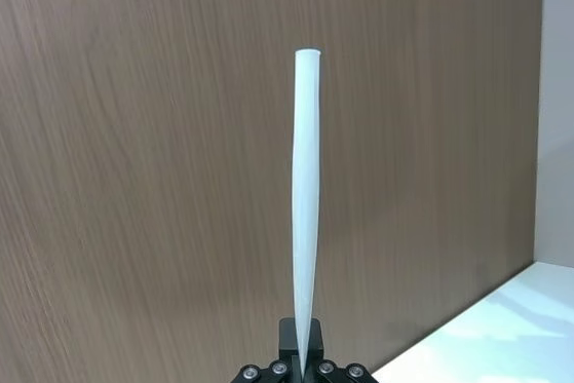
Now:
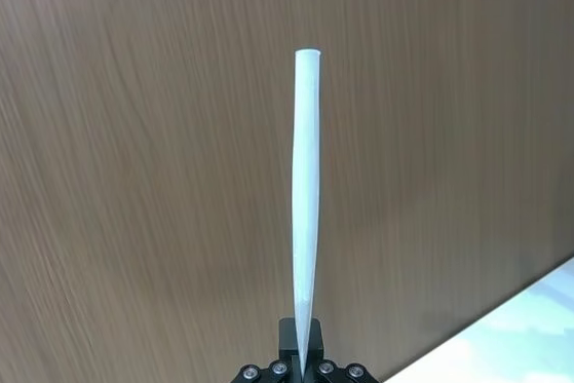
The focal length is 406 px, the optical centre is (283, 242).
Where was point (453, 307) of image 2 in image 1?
[416, 316]
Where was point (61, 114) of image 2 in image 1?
[42, 135]
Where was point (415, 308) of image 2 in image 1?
[379, 317]
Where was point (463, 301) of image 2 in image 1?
[425, 310]
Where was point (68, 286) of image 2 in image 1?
[46, 299]
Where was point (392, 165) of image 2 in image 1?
[356, 183]
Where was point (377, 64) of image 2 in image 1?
[341, 90]
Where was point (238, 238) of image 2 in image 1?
[211, 252]
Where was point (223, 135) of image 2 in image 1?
[196, 155]
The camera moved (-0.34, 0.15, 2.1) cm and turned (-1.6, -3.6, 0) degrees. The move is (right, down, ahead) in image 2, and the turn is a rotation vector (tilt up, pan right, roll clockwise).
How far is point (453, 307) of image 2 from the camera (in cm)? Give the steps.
In image 1: (416, 316)
Lens distortion: small
Corrected for the turn = (416, 316) rotated by (1.6, 3.6, 0) degrees = (444, 306)
Shift in x = 444 − 453 = -9 px, too small to triangulate
Depth ≈ 50.3 cm
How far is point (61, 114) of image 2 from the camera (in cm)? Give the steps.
In image 1: (42, 135)
Lens distortion: small
Corrected for the turn = (42, 135) rotated by (1.6, 3.6, 0) degrees = (74, 127)
Shift in x = 74 − 61 = 13 px
Pixels from centre = 74 − 283 = -209 px
Depth = (focal length × move right − pixels from centre × move ahead) / shift = (406 × (-0.34) − (-209) × 2.1) / 13 = (-138.04 − (-438.9)) / 13 = 300.86 / 13 = 23.1 cm
